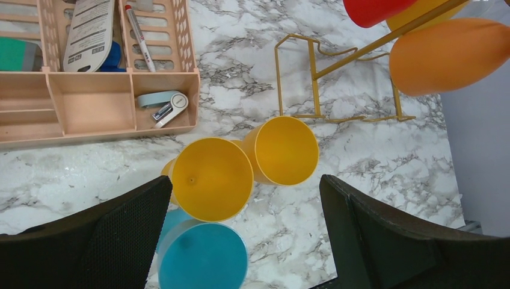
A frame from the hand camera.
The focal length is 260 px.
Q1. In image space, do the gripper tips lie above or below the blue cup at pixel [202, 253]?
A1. In the photo, the gripper tips are above the blue cup at pixel [202, 253].

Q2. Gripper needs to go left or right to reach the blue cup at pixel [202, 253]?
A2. Going by the photo, left.

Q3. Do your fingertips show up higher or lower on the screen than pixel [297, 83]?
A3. In the photo, the fingertips appear lower than pixel [297, 83].

